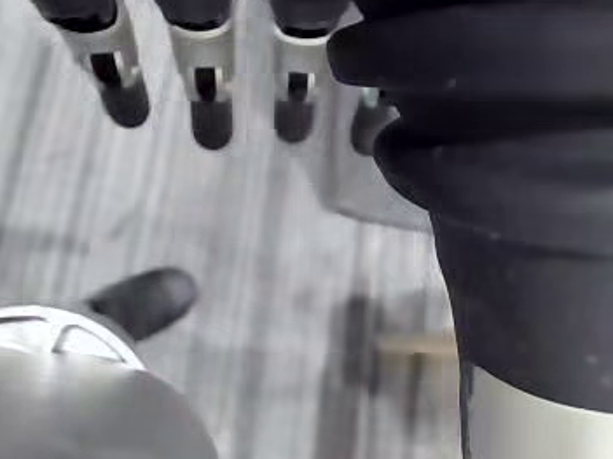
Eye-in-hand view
Operator: the camera and pixel (227, 370) less than 40cm apart? (Y/N)
Robot: N.
Operator: Pixel (289, 182) closer than 40cm to the lens? (Y/N)
Robot: N.
Operator: What's the range from the camera to pixel (11, 182)? No need to be exact.
Robot: 55cm.
Operator: How long would a straight line from pixel (27, 259) to pixel (227, 370) be? No need to be exact.
Robot: 25cm.
Operator: Which is more close to camera, pixel (27, 259) or pixel (468, 95)?
Robot: Pixel (468, 95).
Operator: Give the depth of pixel (170, 297) relative to the camera. No need to be exact.
Robot: 58cm.
